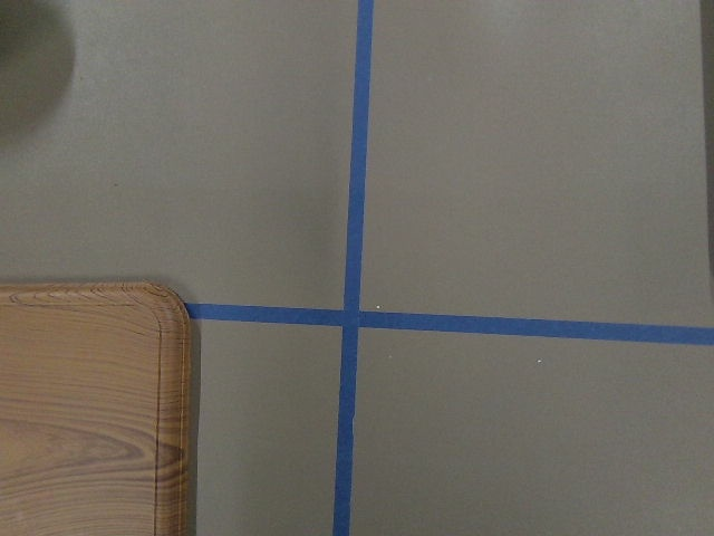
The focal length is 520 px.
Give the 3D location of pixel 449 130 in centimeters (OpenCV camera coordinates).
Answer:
(5.8, -8.9, 32.8)

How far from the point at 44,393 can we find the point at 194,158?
178mm

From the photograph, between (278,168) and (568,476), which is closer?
(568,476)

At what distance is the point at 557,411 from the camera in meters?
0.305

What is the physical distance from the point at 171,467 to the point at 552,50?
35.0 centimetres

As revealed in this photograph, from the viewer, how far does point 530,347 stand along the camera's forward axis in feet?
1.018

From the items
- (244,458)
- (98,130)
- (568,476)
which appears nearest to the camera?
(568,476)

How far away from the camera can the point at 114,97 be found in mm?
358

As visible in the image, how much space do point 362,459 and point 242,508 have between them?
8.1 cm

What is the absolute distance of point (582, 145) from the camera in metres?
0.317

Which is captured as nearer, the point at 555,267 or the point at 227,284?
the point at 555,267

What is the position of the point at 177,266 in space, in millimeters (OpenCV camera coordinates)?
(-118, -3, 341)

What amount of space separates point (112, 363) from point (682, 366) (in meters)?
0.342

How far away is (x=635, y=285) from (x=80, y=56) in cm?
39.7

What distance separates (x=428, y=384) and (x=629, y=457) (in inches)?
4.76

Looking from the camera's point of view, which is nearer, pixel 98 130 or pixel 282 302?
pixel 282 302

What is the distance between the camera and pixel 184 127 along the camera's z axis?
13.77 inches

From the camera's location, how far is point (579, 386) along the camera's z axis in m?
0.305

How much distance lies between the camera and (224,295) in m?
0.335

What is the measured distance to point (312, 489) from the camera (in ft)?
1.041

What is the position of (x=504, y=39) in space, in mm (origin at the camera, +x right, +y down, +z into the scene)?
(93, -147, 329)

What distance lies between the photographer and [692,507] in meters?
0.292

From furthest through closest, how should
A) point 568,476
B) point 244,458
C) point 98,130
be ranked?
1. point 98,130
2. point 244,458
3. point 568,476
